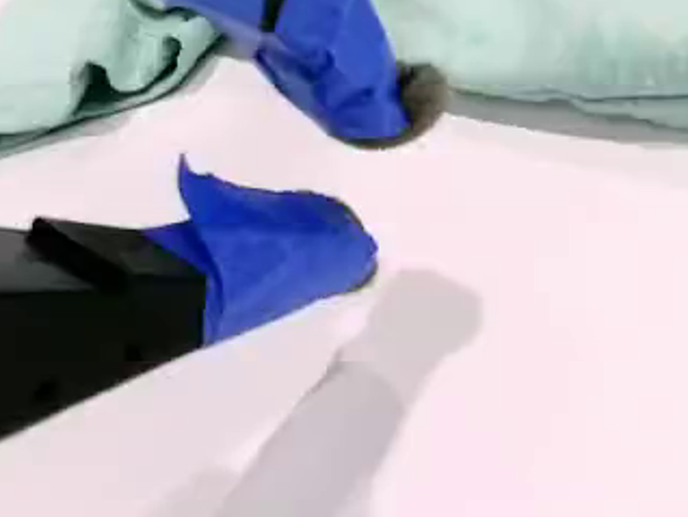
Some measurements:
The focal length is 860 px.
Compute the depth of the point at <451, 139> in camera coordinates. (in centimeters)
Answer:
15.6 cm
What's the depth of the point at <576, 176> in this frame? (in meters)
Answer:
0.137 m
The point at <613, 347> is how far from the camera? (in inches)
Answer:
4.6 in
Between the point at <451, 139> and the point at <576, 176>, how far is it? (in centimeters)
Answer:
2.7 cm
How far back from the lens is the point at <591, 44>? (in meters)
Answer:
0.142 m
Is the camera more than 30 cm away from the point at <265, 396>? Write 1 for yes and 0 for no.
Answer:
0
